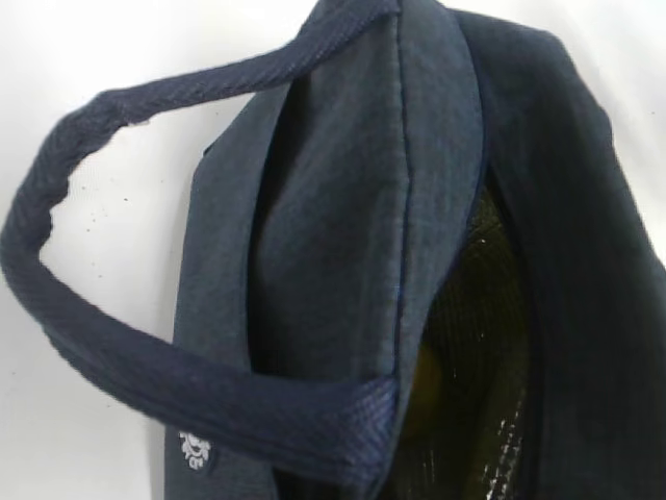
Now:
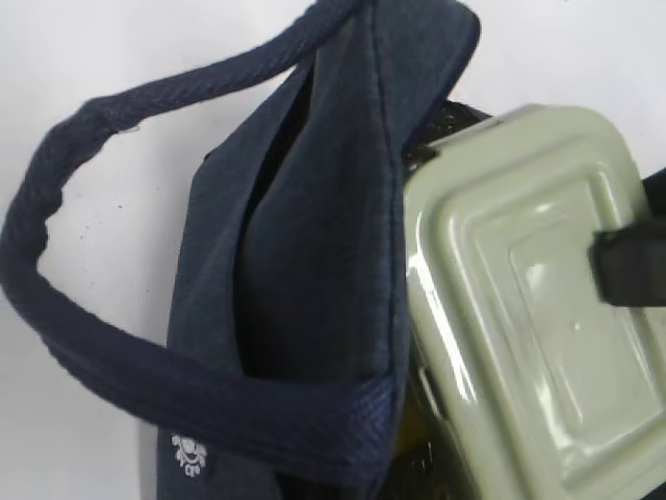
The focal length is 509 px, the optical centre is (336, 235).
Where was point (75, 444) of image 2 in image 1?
[86, 437]
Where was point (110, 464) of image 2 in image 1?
[122, 456]
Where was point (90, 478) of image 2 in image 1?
[101, 471]
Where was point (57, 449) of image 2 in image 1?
[68, 442]
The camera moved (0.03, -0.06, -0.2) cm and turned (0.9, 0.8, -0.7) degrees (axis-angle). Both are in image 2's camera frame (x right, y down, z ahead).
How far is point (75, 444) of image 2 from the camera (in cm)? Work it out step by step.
Match in image 1: (86, 437)
Lens distortion: small
Without the rotation = (86, 437) rotated by (-0.9, -0.8, 0.7) degrees = (73, 445)
Parallax in x = 73 - 75 = -2 px, too small to triangulate
Estimated depth ~ 17.6 cm
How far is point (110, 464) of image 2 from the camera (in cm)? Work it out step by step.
Match in image 1: (122, 456)
Lens distortion: small
Without the rotation = (122, 456) rotated by (-0.9, -0.8, 0.7) degrees = (109, 464)
Parallax in x = 109 - 110 = -1 px, too small to triangulate
Estimated depth ~ 17.8 cm
